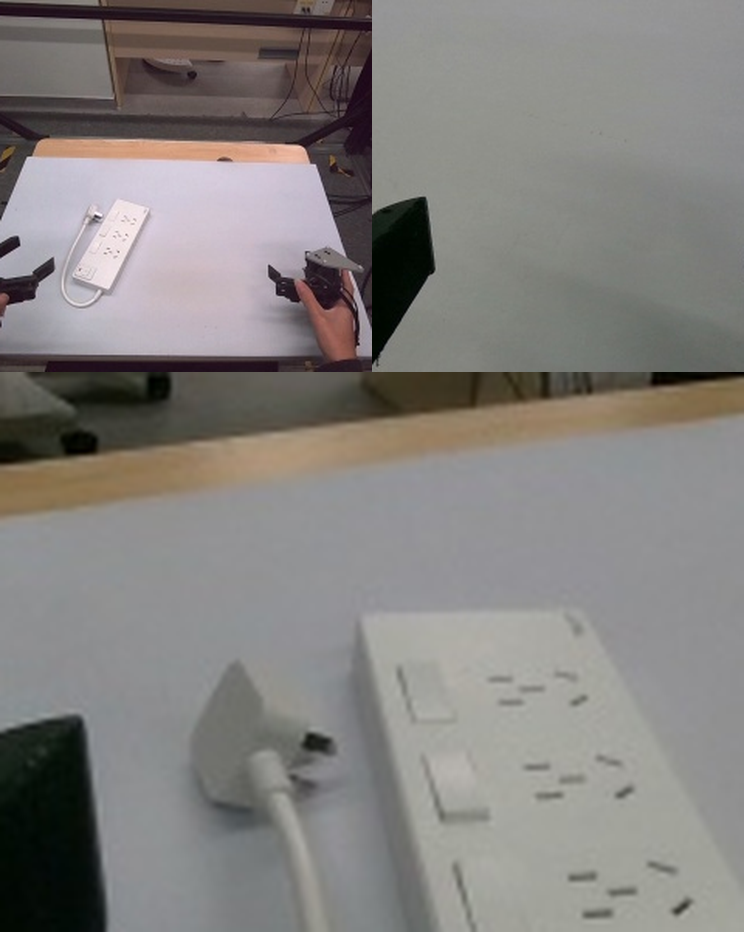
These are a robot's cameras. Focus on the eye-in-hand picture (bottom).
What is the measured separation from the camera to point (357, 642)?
35.7 centimetres

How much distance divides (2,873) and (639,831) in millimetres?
222

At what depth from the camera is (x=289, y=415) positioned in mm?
2143

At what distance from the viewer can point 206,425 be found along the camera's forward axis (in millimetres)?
2081

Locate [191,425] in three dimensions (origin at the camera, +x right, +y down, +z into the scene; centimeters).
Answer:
(-35.9, -45.5, 207.6)

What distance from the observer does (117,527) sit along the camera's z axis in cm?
45.0

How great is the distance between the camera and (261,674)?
30.6 centimetres

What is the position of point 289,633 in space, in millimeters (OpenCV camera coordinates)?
(-31, -7, 389)

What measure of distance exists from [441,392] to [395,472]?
1.565 meters

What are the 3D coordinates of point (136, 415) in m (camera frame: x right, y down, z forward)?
(-0.471, -0.474, 2.085)

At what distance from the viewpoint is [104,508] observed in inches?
18.22

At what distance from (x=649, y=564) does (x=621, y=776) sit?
0.606 ft

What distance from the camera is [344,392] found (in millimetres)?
2285

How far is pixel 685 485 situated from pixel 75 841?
1.605ft

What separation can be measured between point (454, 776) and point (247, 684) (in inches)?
2.64

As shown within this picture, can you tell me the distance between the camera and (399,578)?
42.9 cm

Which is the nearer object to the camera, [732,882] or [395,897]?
[732,882]

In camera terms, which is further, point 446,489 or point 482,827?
point 446,489

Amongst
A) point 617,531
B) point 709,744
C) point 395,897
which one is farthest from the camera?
point 617,531

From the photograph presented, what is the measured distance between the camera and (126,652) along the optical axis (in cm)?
37.3

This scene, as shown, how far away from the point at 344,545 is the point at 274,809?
19.9 centimetres

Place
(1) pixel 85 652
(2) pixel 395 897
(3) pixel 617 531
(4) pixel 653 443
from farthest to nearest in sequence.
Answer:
(4) pixel 653 443 → (3) pixel 617 531 → (1) pixel 85 652 → (2) pixel 395 897

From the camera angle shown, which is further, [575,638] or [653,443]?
[653,443]
